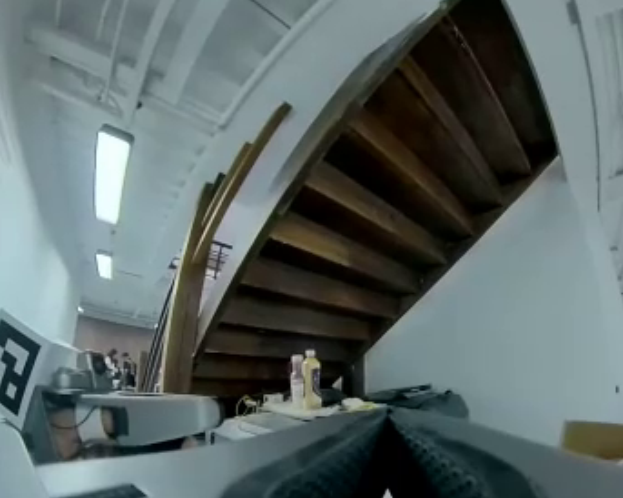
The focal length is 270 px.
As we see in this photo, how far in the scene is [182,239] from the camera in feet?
10.12

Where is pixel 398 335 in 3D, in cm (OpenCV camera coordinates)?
(63.5, 65.1, 192.0)

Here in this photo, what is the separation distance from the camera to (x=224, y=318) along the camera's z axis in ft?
4.93

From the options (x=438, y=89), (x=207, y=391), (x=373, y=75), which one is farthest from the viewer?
(x=207, y=391)

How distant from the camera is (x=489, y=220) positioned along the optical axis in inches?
62.28

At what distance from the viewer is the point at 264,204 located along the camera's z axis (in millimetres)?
1257

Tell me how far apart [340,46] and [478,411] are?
2.05 metres

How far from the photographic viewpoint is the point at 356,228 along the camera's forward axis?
1.42 meters

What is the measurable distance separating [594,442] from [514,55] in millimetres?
1833

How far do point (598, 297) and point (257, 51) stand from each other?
2.31 meters

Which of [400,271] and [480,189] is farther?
[400,271]

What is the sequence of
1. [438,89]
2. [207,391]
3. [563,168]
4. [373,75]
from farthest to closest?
1. [207,391]
2. [563,168]
3. [438,89]
4. [373,75]

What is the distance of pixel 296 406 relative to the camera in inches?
37.69

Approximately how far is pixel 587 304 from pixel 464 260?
86.1 centimetres

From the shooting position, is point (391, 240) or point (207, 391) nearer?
point (391, 240)

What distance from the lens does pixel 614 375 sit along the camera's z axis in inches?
30.52

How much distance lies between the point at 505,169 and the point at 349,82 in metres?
1.17

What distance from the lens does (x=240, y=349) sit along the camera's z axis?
1693 millimetres

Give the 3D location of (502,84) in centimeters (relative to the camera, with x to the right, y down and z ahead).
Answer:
(92.5, -90.9, 111.1)

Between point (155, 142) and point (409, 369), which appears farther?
point (155, 142)

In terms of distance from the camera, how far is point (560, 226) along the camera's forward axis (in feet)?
4.12

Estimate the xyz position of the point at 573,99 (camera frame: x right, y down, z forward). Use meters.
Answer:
(1.193, -0.800, 0.872)

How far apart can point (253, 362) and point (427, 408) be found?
1.28 meters
